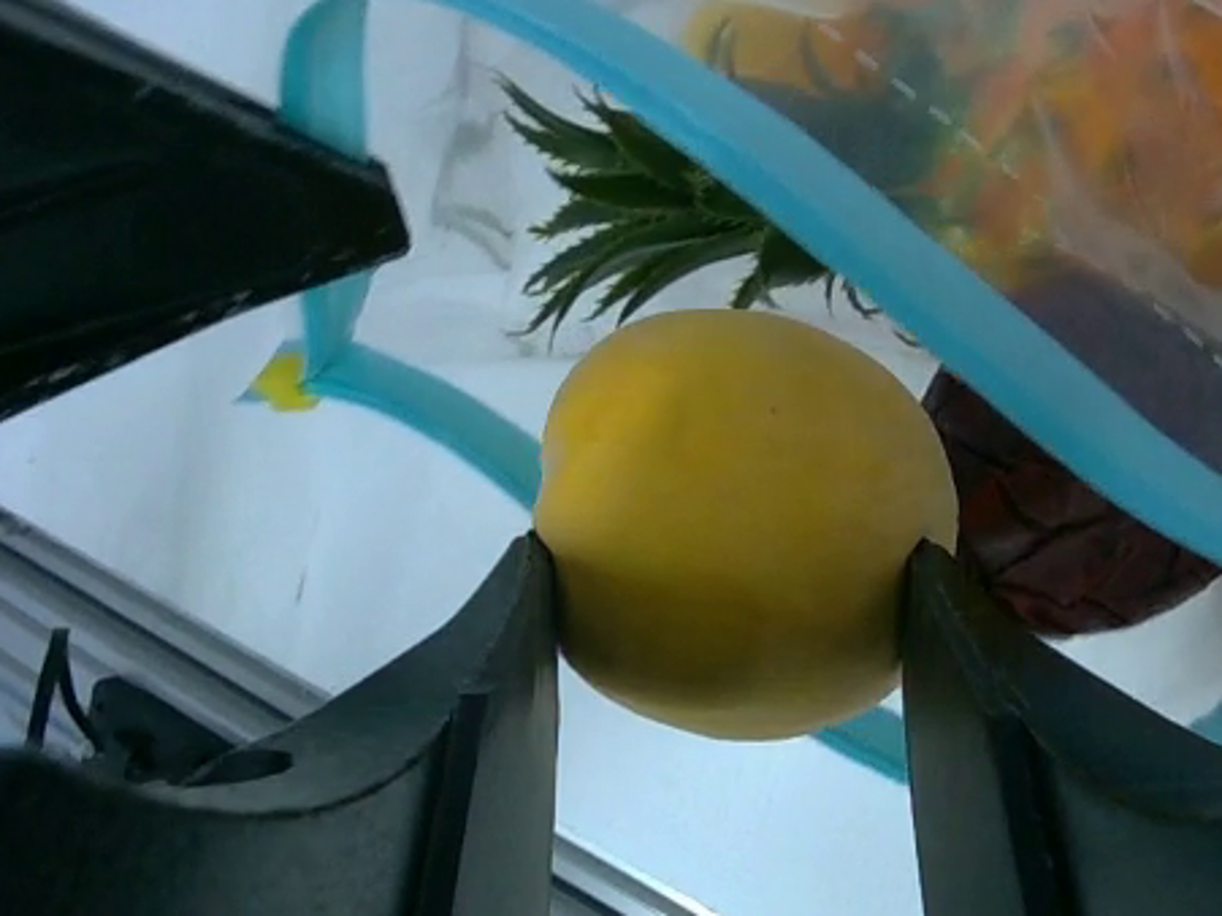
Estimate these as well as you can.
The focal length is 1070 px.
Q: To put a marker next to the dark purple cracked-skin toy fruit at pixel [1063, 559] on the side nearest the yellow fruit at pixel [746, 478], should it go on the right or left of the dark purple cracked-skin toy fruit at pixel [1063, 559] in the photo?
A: left
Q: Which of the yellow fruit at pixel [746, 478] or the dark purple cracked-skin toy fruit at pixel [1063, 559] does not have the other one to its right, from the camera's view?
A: the dark purple cracked-skin toy fruit
